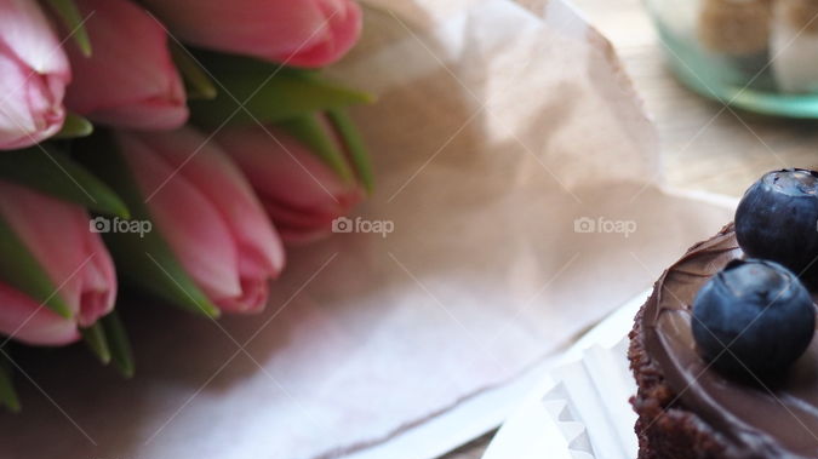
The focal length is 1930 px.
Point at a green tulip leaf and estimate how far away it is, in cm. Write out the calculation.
Location: (142, 235)
Edges: (86, 138), (215, 317)
Size in the image = sqrt((215 - 86)**2 + (317 - 138)**2) = 221 px
True size ~ 3.4 cm
Distance = focal length * true size / size in the image = 1930 * 3.4 / 221 = 29.7 cm
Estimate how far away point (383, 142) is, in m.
0.340
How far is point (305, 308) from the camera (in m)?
0.323
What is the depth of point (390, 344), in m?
0.317
